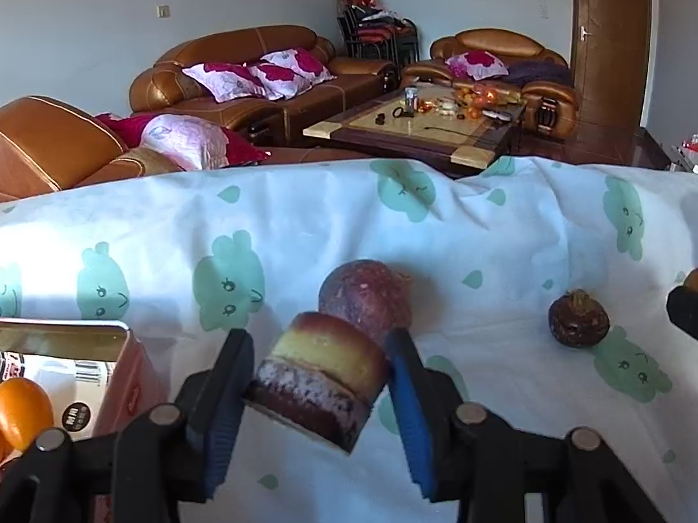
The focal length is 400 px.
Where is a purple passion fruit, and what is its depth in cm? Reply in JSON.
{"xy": [365, 299], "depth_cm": 18.2}
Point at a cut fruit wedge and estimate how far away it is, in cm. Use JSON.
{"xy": [320, 380], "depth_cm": 9.0}
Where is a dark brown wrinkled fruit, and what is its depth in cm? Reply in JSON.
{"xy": [579, 318], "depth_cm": 18.5}
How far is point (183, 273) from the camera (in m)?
0.227
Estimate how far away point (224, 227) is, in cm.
23.6
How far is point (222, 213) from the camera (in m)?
0.237
